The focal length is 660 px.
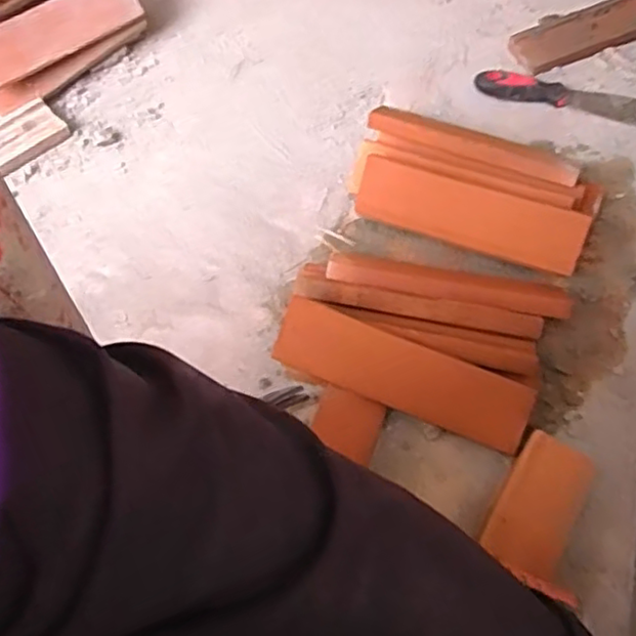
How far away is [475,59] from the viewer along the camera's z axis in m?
0.869

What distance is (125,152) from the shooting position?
80.7cm

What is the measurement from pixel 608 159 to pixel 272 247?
41.0cm

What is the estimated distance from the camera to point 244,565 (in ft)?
0.655

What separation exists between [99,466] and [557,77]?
0.851m

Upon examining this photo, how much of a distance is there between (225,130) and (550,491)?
561mm

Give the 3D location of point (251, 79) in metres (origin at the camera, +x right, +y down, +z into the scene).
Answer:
(-0.087, -0.312, 0.869)

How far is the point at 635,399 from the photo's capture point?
1.998 ft

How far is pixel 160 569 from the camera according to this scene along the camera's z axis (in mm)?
183

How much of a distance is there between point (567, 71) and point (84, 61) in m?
0.623

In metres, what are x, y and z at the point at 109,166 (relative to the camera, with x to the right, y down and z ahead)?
(-0.252, -0.182, 0.798)

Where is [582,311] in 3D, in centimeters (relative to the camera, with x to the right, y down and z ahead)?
(26.7, -0.5, 66.0)

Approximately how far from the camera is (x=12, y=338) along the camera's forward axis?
0.185 m

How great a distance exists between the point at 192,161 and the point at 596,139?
19.12 inches

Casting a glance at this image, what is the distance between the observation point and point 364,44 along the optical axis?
0.903 metres

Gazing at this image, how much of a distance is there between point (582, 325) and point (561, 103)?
324mm

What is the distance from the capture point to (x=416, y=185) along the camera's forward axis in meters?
0.691

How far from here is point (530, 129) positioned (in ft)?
2.628
